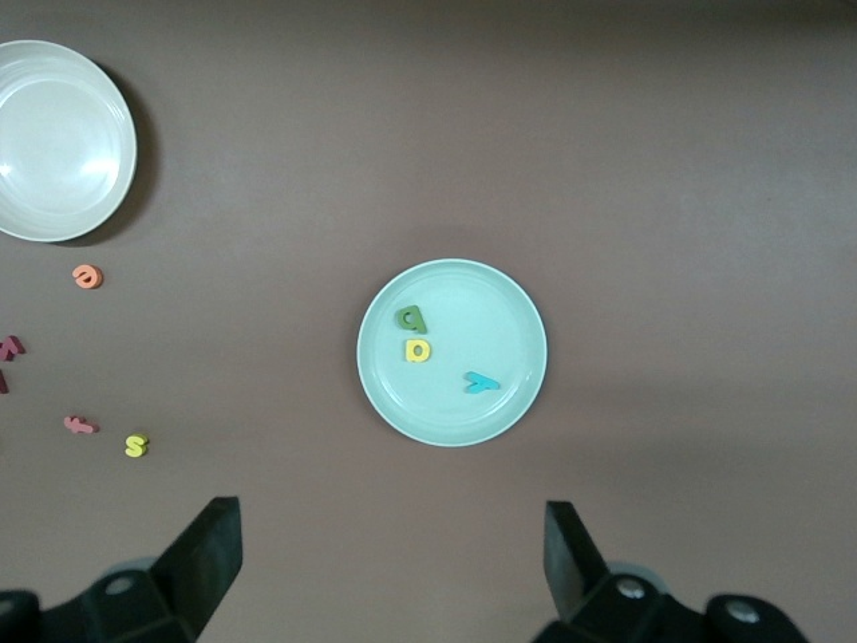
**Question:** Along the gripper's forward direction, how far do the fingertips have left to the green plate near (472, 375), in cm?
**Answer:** 39.5 cm

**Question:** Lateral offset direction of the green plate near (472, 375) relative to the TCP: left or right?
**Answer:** right

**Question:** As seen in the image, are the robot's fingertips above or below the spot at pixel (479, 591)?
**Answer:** above

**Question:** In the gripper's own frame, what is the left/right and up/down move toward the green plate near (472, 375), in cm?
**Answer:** right by 5.8 cm, down by 4.3 cm

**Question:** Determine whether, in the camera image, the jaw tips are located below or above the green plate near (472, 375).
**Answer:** below

